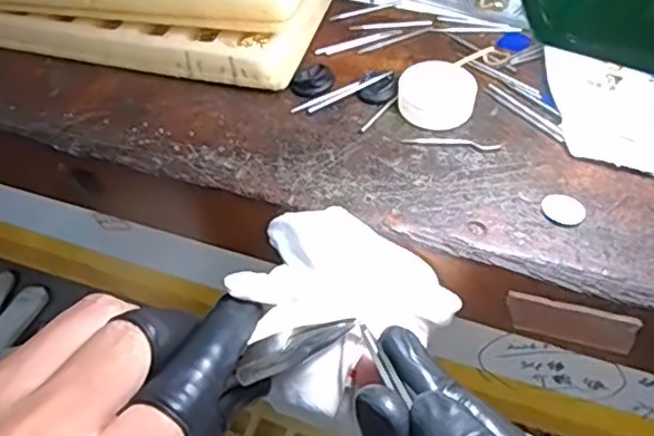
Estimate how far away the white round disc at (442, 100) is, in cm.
29.6
